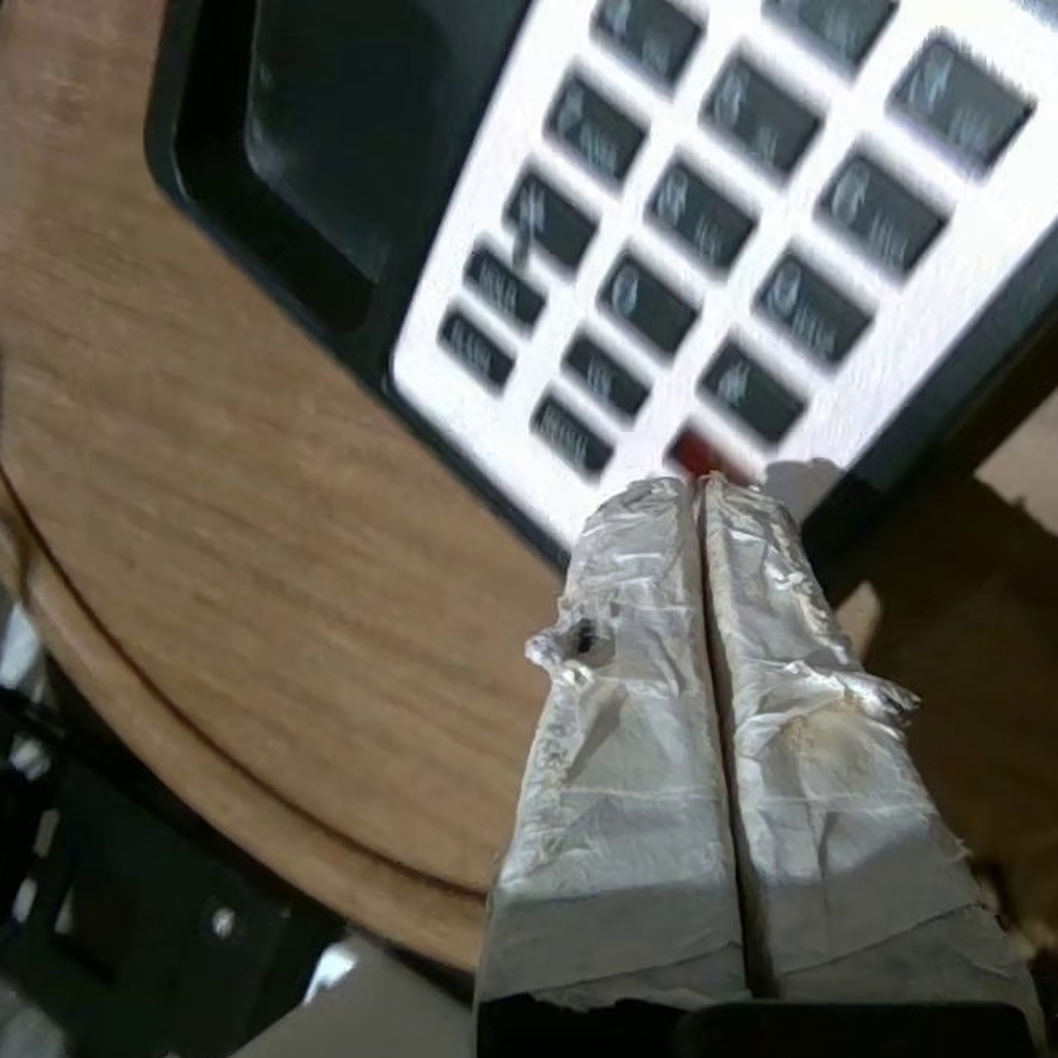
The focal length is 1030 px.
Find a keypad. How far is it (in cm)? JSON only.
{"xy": [696, 212], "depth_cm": 13.5}
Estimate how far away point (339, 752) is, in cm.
25.4
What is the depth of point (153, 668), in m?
0.28
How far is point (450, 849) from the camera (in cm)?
24.4
